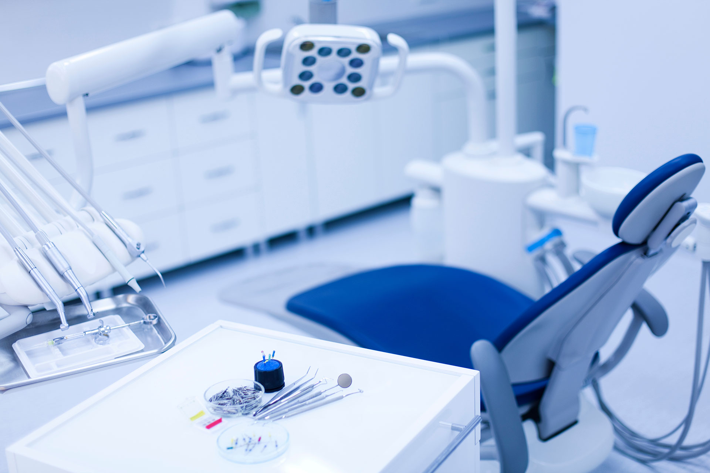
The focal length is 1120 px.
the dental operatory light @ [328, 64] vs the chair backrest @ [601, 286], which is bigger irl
chair backrest
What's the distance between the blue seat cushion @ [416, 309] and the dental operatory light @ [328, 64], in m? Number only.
1.03
